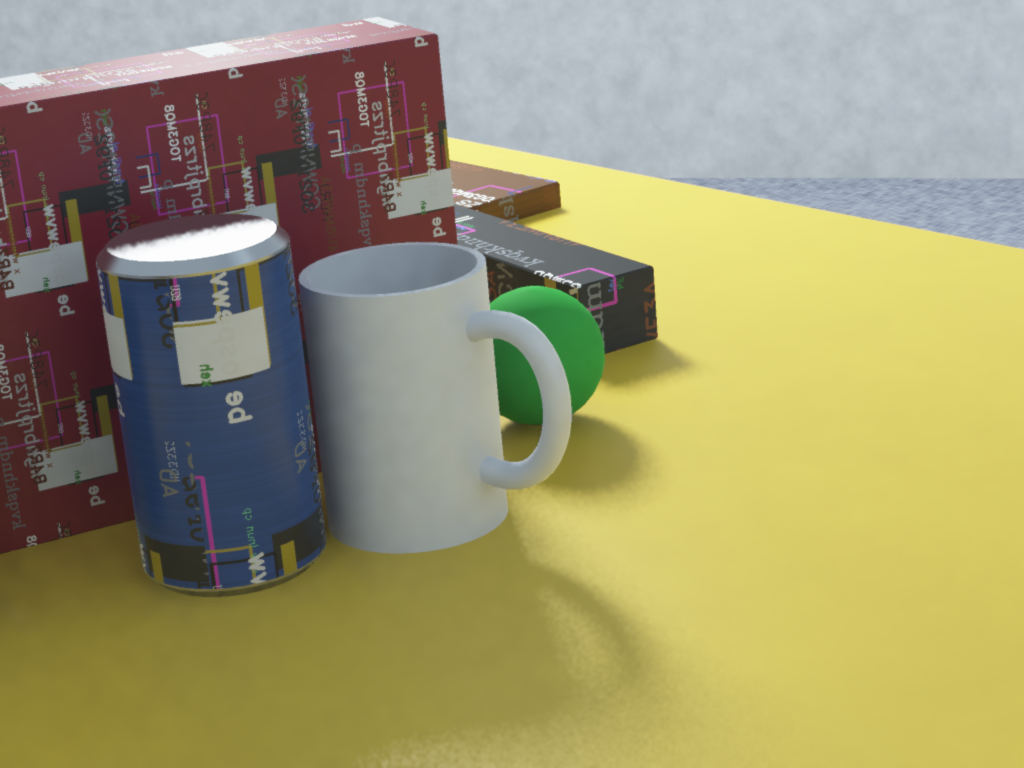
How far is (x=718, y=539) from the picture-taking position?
0.736m

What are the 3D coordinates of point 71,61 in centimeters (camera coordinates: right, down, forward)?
(-101.3, -74.1, 478.8)

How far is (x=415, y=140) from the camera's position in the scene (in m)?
0.808

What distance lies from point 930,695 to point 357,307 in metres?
0.236

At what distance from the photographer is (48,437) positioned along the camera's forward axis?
30.39 inches

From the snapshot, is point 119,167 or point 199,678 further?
point 119,167

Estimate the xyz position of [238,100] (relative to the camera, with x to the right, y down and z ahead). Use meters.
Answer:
(-0.101, -0.105, 0.771)

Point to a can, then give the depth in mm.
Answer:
[213, 402], 696 mm

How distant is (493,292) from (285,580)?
0.930ft

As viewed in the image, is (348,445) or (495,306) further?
(495,306)

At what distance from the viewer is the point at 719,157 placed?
4366mm

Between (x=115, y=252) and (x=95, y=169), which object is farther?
(x=95, y=169)

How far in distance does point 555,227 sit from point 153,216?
0.410 metres

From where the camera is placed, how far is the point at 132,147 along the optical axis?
75.7 cm

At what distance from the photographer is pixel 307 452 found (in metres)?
0.727

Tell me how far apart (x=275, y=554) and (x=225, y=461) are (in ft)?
0.131

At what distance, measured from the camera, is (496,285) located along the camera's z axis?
0.976 metres

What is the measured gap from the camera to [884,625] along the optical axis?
0.663 meters
